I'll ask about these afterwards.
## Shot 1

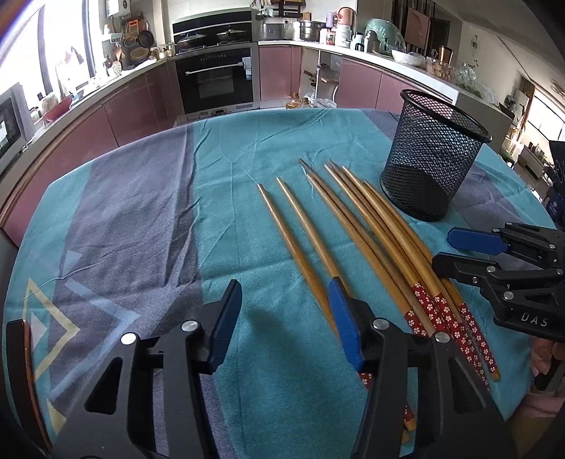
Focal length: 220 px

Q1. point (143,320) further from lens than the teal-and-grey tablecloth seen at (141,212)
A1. no

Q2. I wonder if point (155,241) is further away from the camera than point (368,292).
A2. yes

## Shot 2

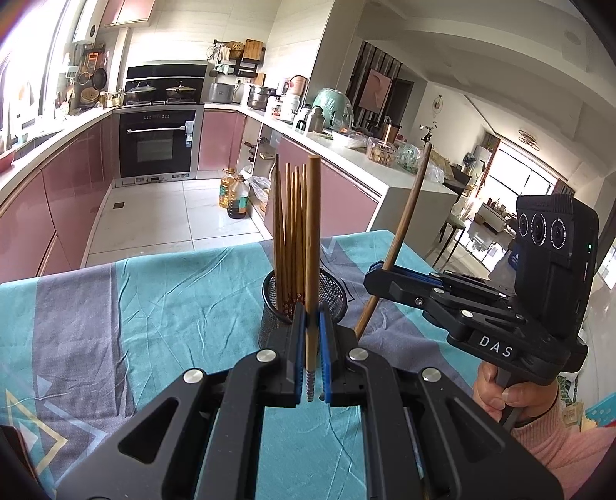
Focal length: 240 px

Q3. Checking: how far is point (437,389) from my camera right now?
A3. 54 mm

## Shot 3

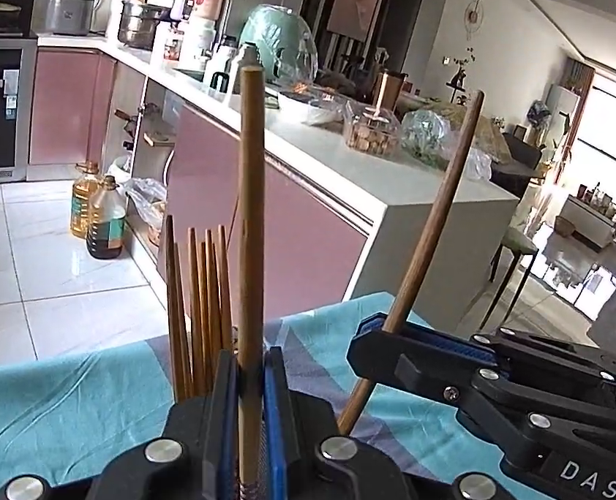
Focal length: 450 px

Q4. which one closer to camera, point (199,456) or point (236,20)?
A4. point (199,456)

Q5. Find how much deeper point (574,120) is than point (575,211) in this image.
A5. 1681 mm

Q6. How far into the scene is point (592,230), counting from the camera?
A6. 3974 mm

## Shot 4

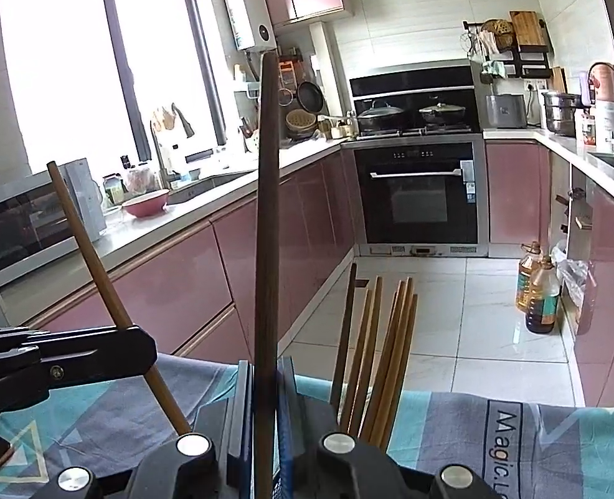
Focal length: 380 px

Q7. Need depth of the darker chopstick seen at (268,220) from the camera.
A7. 95 mm

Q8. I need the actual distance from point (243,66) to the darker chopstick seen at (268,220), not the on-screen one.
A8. 2461 mm

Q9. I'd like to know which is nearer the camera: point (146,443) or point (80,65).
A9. point (146,443)

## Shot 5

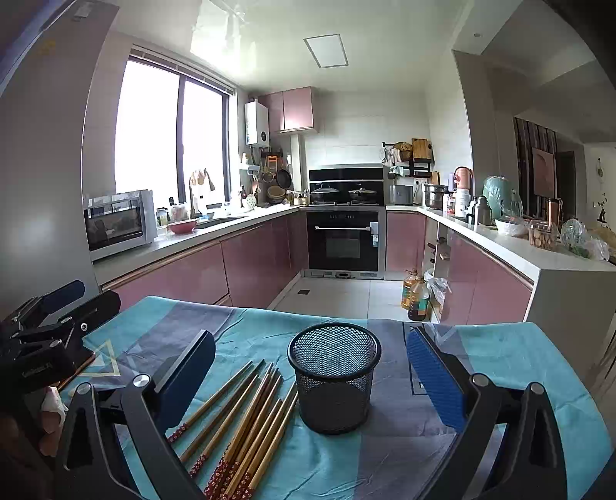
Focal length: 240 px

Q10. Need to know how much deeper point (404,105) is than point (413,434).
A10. 1967 mm

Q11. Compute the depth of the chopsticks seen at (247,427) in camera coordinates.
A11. 205 mm

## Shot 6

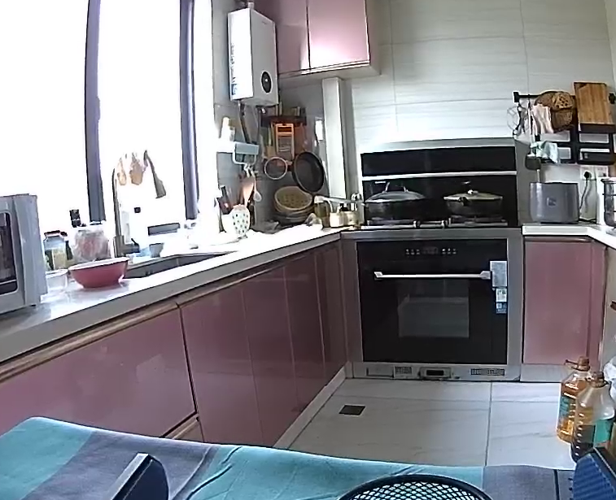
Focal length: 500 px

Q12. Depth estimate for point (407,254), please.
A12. 2430 mm

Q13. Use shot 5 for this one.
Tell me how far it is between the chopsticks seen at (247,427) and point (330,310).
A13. 1691 mm

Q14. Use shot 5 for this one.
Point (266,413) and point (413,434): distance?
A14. 164 mm

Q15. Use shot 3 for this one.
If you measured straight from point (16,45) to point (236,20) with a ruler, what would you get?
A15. 1039 mm

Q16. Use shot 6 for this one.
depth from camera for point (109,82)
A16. 1977 mm

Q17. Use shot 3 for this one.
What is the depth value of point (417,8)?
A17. 3911 mm

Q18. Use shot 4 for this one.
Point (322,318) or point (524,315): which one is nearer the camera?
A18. point (524,315)

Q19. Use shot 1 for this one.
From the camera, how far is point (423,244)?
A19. 148 mm

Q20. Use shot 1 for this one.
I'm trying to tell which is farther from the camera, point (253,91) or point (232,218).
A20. point (253,91)

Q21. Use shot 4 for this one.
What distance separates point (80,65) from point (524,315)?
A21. 2332 mm

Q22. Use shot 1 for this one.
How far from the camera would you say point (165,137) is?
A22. 238 mm

